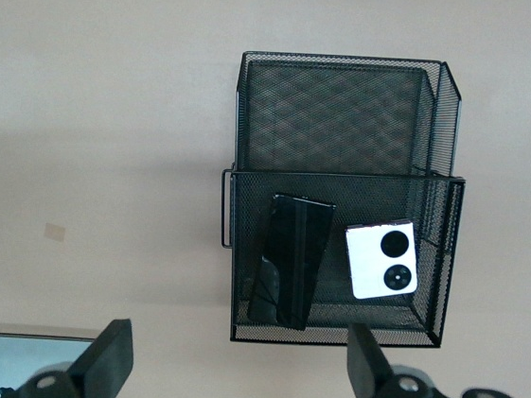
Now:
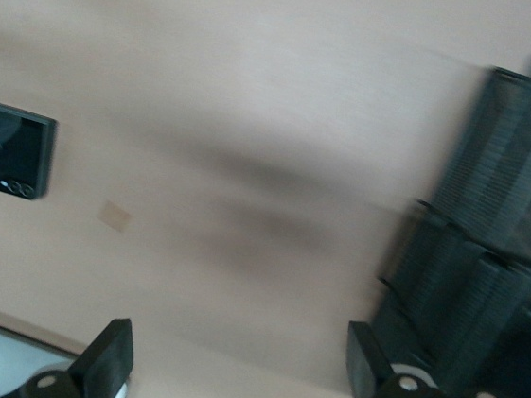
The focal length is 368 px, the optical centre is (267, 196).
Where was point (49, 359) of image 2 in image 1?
[44, 344]
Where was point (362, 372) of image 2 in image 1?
on the gripper
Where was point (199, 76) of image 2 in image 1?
[74, 124]
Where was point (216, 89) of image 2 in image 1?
[88, 129]
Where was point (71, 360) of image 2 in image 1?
[59, 340]
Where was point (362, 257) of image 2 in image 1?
[220, 206]
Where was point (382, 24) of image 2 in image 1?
[173, 56]
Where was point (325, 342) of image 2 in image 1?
[221, 272]
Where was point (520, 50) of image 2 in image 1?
[262, 44]
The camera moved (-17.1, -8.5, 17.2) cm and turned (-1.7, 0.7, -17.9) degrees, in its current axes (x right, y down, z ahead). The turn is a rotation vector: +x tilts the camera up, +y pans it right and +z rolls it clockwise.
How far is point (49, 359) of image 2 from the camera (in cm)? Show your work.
Match in image 1: (44, 344)
Lens distortion: small
With the camera's turn undone = (44, 344) rotated by (1.7, -0.7, 17.9) degrees = (7, 257)
Disparity in y = 257 - 359 = -102 px
Pixels from centre = 257 - 196 = 61 px
Depth = (focal length * move down - pixels from centre * move ahead) / disparity = (368 * (-8.5) - 61 * 17.2) / (-102) = (-3128 - 1049.2) / (-102) = -4177.2 / (-102) = 41.0 cm
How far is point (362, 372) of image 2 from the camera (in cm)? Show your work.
Match in image 1: it moves with the camera, so can't triangulate
Depth: about 12.5 cm
